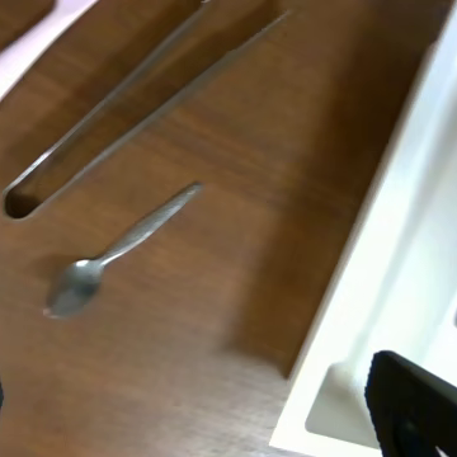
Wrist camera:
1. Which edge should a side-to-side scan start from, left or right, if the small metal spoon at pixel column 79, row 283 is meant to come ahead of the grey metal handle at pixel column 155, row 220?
left
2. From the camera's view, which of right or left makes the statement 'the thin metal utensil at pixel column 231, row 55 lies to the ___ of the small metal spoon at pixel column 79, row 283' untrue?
left
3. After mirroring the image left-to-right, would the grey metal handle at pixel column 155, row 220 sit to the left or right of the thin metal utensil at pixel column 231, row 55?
right
